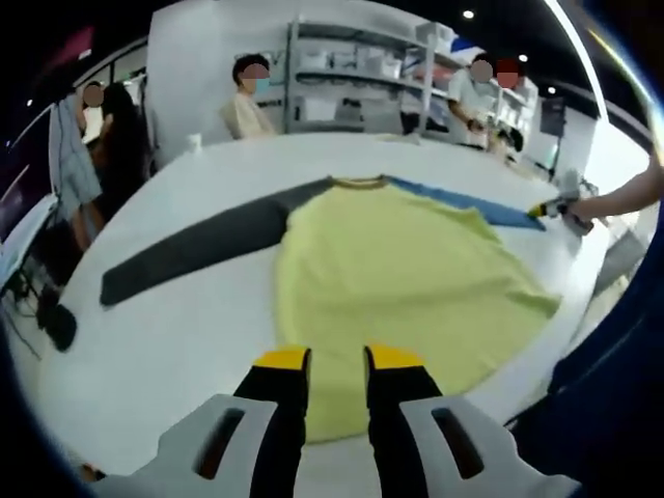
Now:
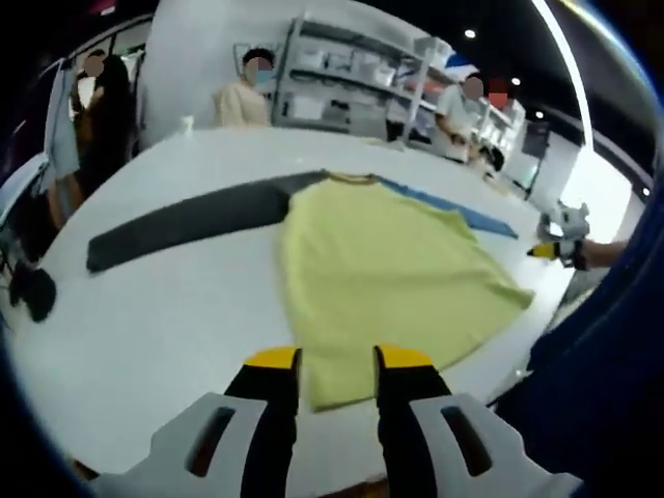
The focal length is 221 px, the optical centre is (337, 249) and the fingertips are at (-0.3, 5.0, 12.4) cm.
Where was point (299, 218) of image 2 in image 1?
[297, 238]
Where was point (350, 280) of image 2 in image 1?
[354, 304]
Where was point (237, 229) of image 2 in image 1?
[237, 254]
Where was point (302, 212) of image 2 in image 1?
[301, 230]
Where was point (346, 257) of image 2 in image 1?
[349, 277]
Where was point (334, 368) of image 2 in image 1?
[328, 404]
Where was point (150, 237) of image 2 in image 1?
[159, 267]
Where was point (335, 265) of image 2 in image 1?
[337, 287]
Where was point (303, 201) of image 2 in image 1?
[303, 218]
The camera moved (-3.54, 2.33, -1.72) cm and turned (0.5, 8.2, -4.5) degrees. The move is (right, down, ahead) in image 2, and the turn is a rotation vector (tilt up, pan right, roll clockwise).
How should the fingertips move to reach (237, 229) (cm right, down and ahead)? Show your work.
Match in image 1: (237, 254)
Lens distortion: small
With the camera's turn undone = (237, 254) rotated by (-0.5, -8.2, 4.5) degrees = (196, 247)
Parallax in x = 196 - 237 = -41 px
Pixels from centre = 196 - 337 = -141 px
Depth = (focal length * move right - pixels from centre * move ahead) / parallax = (221 * (-3.54) - (-141) * (-1.72)) / (-41) = (-782.34 - 242.52) / (-41) = -1024.86 / (-41) = 25.0 cm
Right of the camera ≈ -12.2 cm
Down from the camera ≈ -2.4 cm
From the fingertips = (right, down, depth) - fingertips = (-12.2, -2.4, 25.0) - (-0.3, 5.0, 12.4) = (-11.9, -7.4, 12.6) cm
Between the fingers? no
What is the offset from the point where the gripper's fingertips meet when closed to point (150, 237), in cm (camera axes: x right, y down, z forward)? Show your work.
Match in image 1: (159, 267)
Lens distortion: too large to triangulate
Depth ≈ 20.8 cm
Right of the camera ≈ -23.9 cm
Down from the camera ≈ -1.6 cm
From the fingertips = (right, down, depth) - fingertips = (-23.9, -1.6, 20.8) - (-0.3, 5.0, 12.4) = (-23.6, -6.6, 8.4) cm
Between the fingers? no
